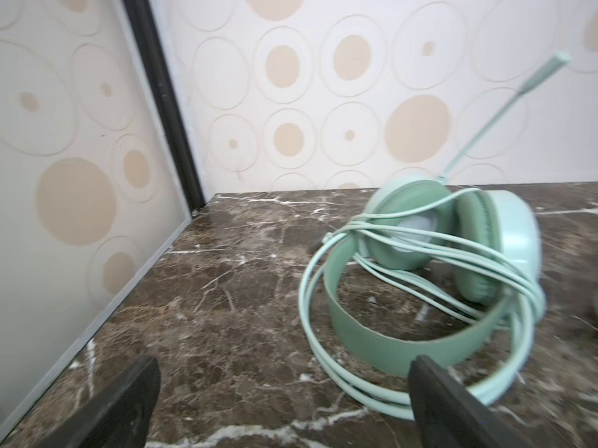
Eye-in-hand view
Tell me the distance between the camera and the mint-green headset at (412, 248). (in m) About 0.234 m
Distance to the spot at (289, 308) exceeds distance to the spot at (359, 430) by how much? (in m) About 0.091 m
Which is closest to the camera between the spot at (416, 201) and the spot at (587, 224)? The spot at (416, 201)
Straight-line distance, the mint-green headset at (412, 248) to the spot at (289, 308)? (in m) About 0.134 m
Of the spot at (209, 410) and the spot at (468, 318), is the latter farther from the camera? Yes
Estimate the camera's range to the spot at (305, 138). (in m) About 0.477 m
